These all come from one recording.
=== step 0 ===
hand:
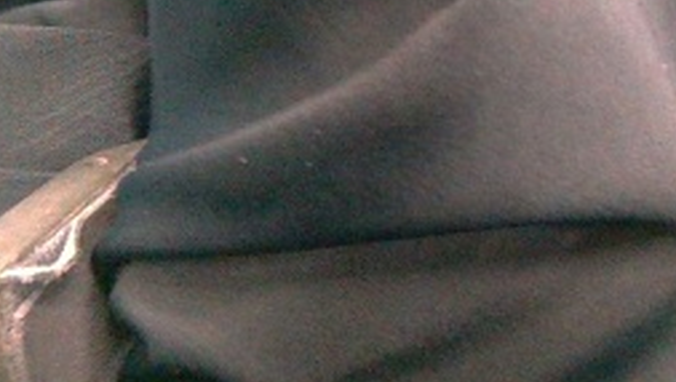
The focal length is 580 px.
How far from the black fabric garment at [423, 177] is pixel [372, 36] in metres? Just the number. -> 0.020
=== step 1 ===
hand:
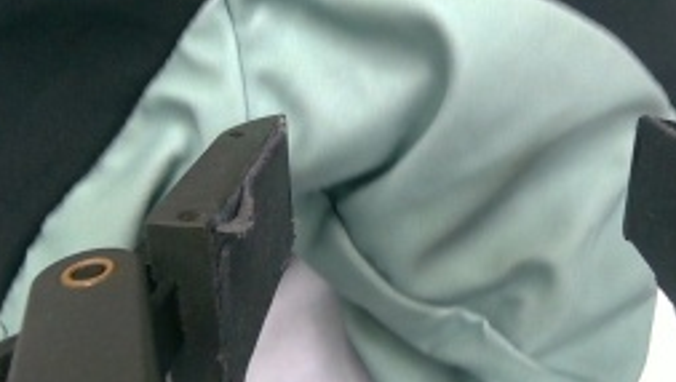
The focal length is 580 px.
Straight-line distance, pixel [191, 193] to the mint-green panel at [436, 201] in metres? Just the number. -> 0.077
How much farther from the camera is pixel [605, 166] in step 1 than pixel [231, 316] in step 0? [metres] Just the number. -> 0.058
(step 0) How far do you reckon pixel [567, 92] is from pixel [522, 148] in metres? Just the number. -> 0.010
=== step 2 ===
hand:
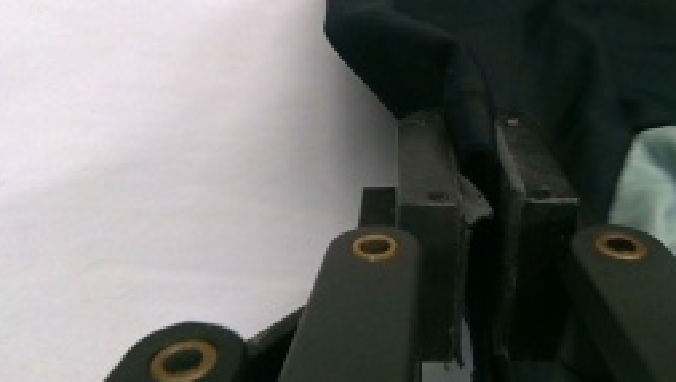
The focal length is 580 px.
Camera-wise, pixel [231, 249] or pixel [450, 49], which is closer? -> pixel [450, 49]
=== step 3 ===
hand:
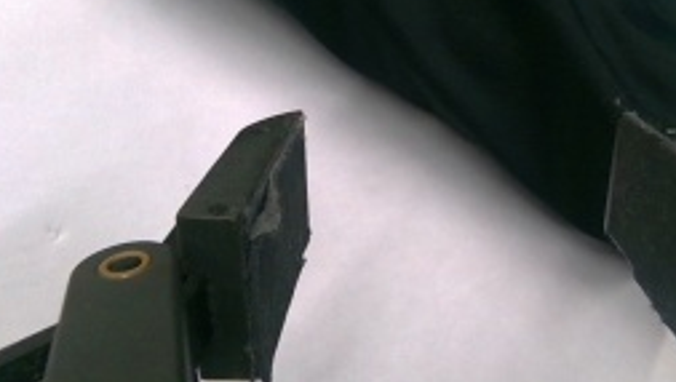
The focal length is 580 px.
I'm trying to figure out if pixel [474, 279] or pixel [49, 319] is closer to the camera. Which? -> pixel [49, 319]
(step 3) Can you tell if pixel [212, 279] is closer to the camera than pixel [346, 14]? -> Yes
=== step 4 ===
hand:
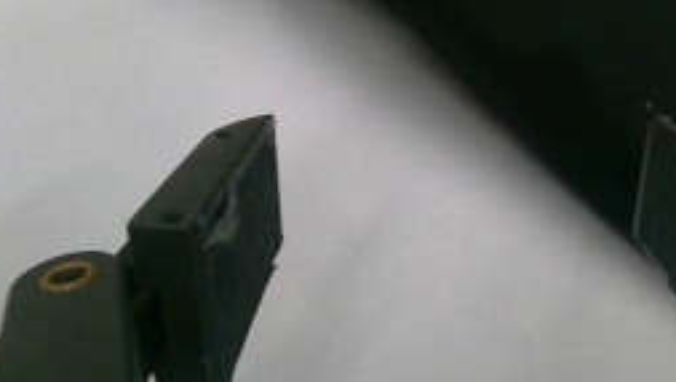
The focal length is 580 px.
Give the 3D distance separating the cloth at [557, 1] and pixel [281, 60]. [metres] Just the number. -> 0.093
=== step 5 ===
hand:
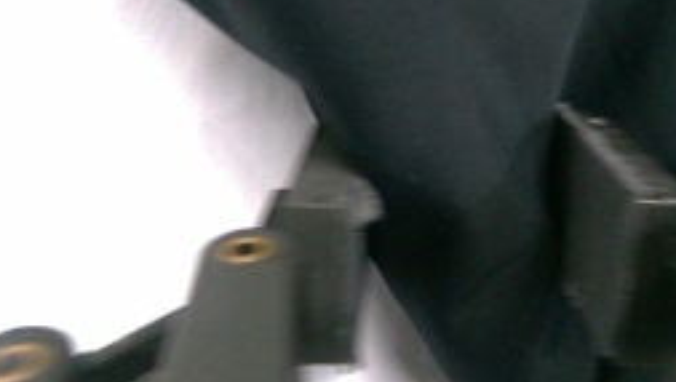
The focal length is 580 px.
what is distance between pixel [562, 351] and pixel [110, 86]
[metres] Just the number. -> 0.098
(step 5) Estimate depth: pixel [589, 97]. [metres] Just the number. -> 0.110
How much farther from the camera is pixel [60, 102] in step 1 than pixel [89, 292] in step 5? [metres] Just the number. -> 0.047
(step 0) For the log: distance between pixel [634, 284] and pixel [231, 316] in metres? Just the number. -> 0.053
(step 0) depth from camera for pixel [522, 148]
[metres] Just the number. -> 0.072
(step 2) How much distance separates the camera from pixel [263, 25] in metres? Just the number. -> 0.166
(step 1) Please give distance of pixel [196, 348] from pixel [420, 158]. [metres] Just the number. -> 0.079
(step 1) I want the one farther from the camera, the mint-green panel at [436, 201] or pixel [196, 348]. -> mint-green panel at [436, 201]
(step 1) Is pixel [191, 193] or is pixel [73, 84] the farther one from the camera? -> pixel [73, 84]
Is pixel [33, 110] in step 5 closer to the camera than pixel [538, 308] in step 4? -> Yes
